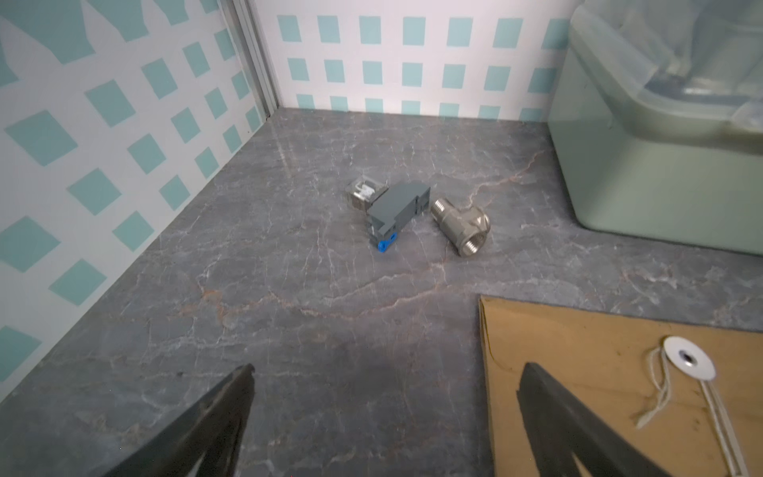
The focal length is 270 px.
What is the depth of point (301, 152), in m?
0.338
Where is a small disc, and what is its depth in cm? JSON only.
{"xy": [684, 353], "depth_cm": 17.1}
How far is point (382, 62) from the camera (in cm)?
38.7
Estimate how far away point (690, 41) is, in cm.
13.3
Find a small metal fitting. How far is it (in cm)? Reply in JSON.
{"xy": [465, 225], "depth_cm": 22.0}
